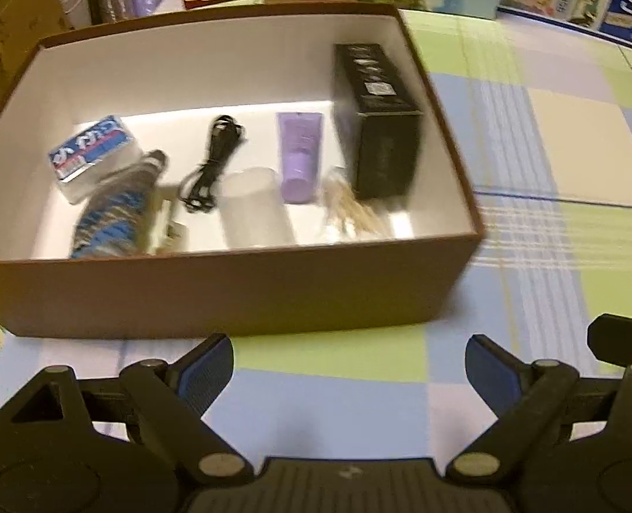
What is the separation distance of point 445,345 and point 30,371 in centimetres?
32.0

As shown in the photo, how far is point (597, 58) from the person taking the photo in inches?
19.63

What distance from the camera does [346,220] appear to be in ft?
1.094

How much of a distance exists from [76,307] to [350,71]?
0.848 feet

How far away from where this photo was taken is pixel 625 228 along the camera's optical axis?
1.153ft

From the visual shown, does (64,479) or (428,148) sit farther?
(428,148)

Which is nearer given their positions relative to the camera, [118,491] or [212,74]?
[118,491]

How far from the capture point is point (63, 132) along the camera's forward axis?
38.4cm

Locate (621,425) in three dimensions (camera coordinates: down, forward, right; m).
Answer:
(0.031, 0.059, 0.053)

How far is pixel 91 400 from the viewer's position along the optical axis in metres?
0.085

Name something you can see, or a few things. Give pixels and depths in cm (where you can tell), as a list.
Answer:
- blue-labelled pack (93,154): 34.6 cm
- clear cup (253,209)
- striped sock roll (119,209): 28.1 cm
- black carton (379,122): 27.9 cm
- black cable (213,166)
- purple tube (298,154): 35.2 cm

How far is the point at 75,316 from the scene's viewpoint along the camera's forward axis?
256 mm

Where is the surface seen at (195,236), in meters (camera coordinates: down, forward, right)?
(-0.016, 0.343, -0.097)

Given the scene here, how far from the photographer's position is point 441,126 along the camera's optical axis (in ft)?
0.837

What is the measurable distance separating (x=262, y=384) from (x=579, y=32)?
0.679 metres

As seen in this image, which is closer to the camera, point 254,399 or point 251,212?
point 254,399

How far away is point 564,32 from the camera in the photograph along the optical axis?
52.8 cm

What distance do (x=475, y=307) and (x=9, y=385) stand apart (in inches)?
14.71
